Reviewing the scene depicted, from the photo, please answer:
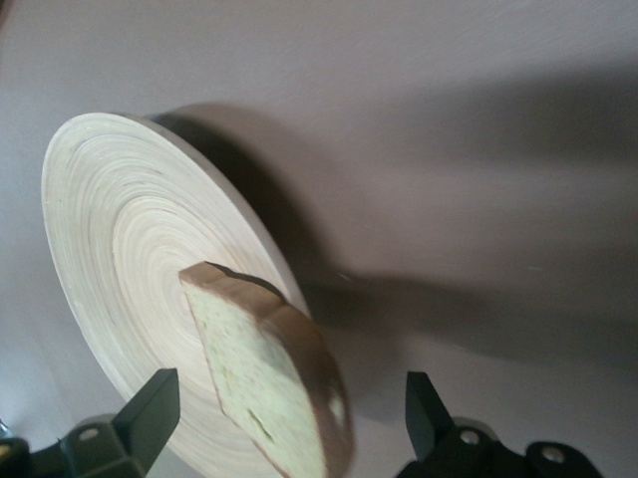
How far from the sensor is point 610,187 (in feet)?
0.46

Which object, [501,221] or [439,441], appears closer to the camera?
[439,441]

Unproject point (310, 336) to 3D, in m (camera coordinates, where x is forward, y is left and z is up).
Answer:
(0.171, 0.005, -0.042)

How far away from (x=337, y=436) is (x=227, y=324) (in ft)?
0.28

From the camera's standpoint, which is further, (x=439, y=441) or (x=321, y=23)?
(x=321, y=23)

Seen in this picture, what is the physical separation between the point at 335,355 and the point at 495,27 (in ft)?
0.64

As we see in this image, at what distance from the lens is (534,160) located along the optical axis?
15.0 centimetres

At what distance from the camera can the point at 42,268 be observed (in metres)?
0.50

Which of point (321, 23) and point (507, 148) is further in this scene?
point (321, 23)

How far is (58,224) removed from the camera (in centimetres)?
33.6

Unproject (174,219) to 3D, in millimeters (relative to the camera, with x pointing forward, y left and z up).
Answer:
(269, 103, 15)

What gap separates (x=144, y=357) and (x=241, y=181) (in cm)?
23.1

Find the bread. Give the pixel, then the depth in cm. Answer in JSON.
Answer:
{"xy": [263, 373], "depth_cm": 19.5}

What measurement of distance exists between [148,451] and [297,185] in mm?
145

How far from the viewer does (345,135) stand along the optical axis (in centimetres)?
19.2

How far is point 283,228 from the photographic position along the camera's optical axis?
0.24m

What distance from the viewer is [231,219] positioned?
8.07 inches

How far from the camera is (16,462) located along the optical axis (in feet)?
0.32
